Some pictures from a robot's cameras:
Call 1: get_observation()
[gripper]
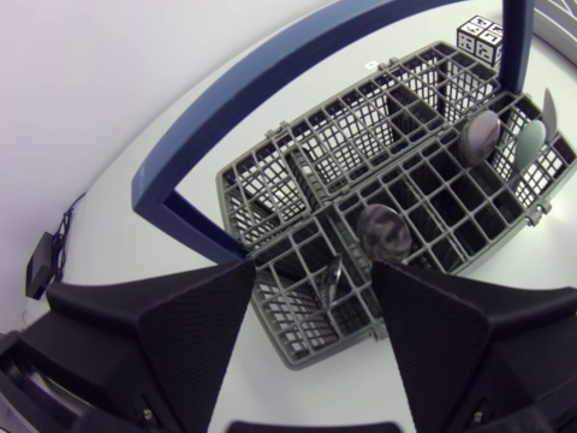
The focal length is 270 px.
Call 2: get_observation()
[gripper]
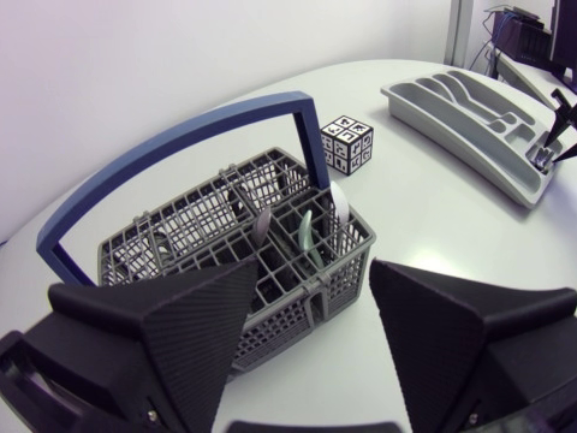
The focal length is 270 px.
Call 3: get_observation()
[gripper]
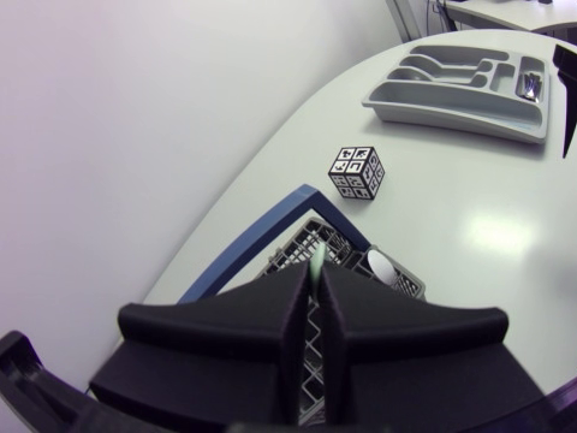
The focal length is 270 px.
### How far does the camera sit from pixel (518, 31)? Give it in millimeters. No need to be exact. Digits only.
434

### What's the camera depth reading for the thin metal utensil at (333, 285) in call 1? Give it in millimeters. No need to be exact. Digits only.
134

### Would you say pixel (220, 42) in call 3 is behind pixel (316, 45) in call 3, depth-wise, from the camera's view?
No.

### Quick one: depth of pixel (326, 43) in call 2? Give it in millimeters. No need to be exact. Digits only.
679

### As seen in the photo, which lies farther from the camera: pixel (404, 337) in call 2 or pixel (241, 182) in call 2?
pixel (241, 182) in call 2

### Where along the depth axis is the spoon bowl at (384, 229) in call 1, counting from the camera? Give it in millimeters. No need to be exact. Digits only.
119

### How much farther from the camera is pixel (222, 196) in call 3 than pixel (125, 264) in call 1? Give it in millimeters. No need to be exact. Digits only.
278

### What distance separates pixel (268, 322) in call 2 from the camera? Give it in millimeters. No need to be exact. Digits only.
193

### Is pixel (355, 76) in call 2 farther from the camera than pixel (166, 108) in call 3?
Yes.

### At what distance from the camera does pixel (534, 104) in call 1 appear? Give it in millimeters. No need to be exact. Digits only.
112

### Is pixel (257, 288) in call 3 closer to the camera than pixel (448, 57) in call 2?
Yes.

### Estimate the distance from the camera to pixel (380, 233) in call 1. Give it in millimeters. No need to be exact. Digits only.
120

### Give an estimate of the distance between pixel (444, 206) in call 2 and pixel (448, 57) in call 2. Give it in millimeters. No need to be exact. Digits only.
689

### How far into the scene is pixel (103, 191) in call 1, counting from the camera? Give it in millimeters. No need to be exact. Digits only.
533

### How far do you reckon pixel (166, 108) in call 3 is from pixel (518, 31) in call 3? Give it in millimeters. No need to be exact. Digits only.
1000

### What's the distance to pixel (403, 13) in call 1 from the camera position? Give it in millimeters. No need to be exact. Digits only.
62

